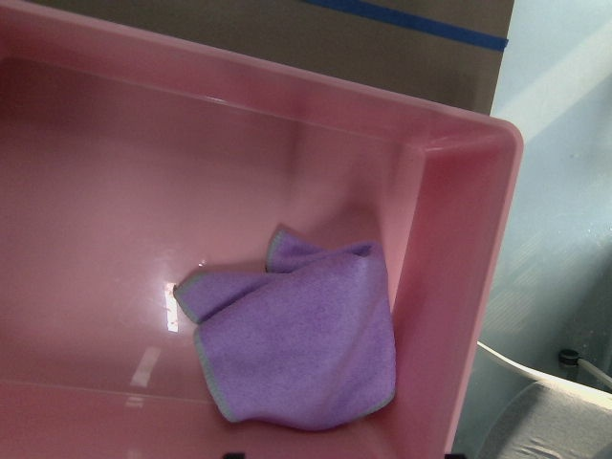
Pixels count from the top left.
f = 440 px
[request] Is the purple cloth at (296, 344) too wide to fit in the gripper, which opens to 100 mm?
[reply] yes
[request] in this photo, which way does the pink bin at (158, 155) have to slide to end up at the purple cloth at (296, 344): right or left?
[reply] right
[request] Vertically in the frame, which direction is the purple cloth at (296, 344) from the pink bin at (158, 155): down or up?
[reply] down
